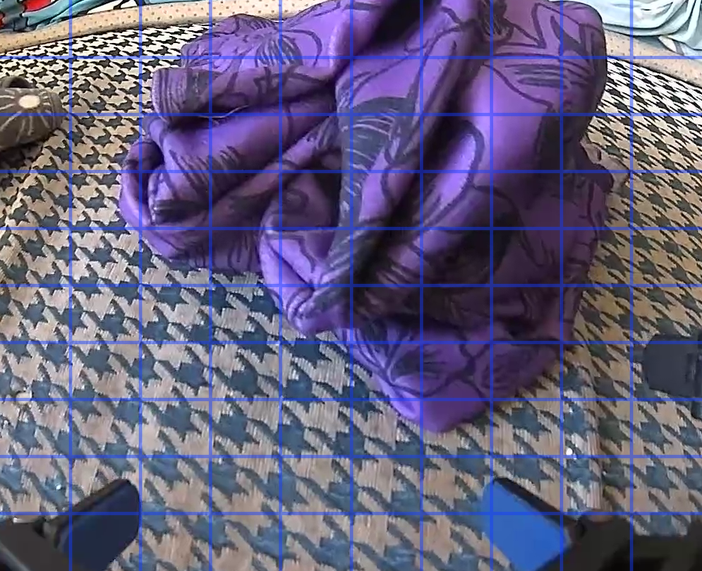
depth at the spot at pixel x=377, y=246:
0.166 m
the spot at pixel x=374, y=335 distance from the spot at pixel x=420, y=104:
0.096 m
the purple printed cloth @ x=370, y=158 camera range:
0.168 m
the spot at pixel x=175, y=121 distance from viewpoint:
0.193 m
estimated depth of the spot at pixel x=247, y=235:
0.243 m
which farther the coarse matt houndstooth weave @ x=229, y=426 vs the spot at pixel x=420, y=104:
the coarse matt houndstooth weave @ x=229, y=426
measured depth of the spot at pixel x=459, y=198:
0.162 m
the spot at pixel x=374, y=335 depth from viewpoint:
0.215 m
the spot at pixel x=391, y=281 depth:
0.165 m
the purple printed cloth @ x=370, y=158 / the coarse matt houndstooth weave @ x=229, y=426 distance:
0.121 m
